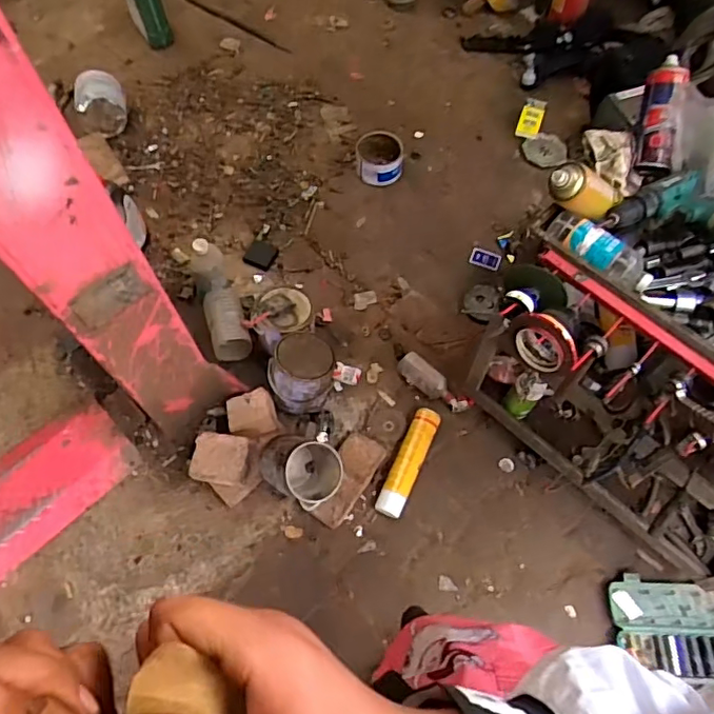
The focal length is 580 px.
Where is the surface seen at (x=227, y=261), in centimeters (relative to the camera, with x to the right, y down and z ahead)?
(-39.2, -29.0, 177.8)

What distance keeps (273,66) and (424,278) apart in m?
1.029

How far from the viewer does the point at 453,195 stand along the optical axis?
184.3 centimetres

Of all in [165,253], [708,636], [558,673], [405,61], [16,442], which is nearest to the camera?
[558,673]

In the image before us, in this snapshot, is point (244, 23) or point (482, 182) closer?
point (482, 182)

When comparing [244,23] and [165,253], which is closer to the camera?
[165,253]

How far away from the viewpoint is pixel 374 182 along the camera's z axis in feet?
6.080

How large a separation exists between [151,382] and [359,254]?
0.774 metres

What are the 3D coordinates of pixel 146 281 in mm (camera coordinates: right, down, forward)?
(-375, -134, 1043)

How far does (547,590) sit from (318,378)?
29.09 inches

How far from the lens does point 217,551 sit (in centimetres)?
141.5

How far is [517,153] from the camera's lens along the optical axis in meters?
1.872

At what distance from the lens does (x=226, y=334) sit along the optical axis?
153.2 centimetres

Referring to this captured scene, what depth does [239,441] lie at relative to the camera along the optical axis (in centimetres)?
140.8

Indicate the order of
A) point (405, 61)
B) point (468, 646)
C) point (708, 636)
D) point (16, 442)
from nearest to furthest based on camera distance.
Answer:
point (468, 646) < point (708, 636) < point (16, 442) < point (405, 61)

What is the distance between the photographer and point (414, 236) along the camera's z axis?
1811 millimetres

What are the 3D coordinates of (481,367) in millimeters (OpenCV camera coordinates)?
(279, 22, 1306)

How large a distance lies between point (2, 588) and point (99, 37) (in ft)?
6.401

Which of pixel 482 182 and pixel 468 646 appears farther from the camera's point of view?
pixel 482 182

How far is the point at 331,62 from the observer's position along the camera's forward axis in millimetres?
2083

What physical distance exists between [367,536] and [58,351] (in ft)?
3.317

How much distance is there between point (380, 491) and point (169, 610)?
49.93 inches

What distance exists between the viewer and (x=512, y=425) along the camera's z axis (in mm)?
1402
